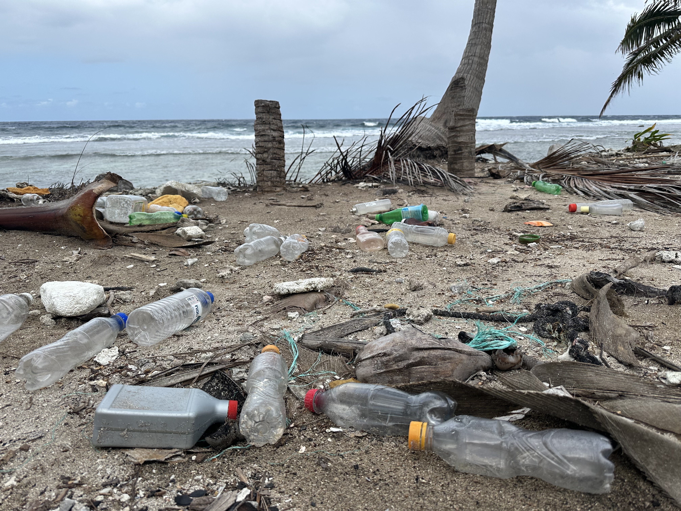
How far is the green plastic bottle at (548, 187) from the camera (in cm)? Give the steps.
Opposite edges: (532, 184), (560, 190)
Physical span ≈ 34.0 cm
Span in the image = √((560 − 532)² + (190 − 184)²) = 29 px
Focal length ≈ 430 px
Depth = focal length × physical span ÷ span in the image = 430 × 34.0 ÷ 29 = 504.1 cm
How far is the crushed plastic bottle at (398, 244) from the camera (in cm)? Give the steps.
Opposite edges: (397, 228), (397, 257)
Physical span ≈ 20.6 cm
Span in the image = 257 − 228 = 29 px
Depth = focal length × physical span ÷ span in the image = 430 × 20.6 ÷ 29 = 305.4 cm
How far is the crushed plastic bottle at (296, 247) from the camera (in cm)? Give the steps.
Opposite edges: (282, 256), (305, 236)
Physical span ≈ 21.6 cm
Span in the image = √((305 − 282)² + (256 − 236)²) = 30 px
Depth = focal length × physical span ÷ span in the image = 430 × 21.6 ÷ 30 = 309.6 cm
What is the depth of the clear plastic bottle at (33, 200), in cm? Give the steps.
Opposite edges: (21, 201), (48, 200)
Physical span ≈ 27.6 cm
Span in the image = √((48 − 21)² + (201 − 200)²) = 27 px
Depth = focal length × physical span ÷ span in the image = 430 × 27.6 ÷ 27 = 439.6 cm
